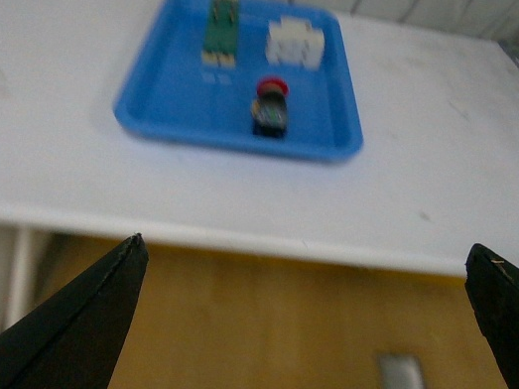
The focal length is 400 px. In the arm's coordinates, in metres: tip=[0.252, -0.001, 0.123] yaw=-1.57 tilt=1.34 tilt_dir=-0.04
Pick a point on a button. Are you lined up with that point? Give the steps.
Button: pixel (272, 86)
Going straight down, the gripper lands: below the image
Error right in the image ≈ 0.030 m
Error up in the image ≈ 0.332 m
Image right, in the arm's axes = (cos(yaw), sin(yaw)) = (cos(-1.57), sin(-1.57)) = (0.001, -1.000)
Image up, in the arm's axes = (-sin(yaw), cos(yaw)) = (1.000, 0.001)
Move = error right × image right + error up × image up = 0.030 × (0.001, -1.000) + 0.332 × (1.000, 0.001) = (0.332, -0.030) m
Goal = tip + move = (0.252, -0.001) + (0.332, -0.030) = (0.584, -0.031) m
Distance to move = √(0.332² + (-0.030)²) = 0.333 m
Lined up (within 0.02 m)? 0.333 ≥ 0.02, so no
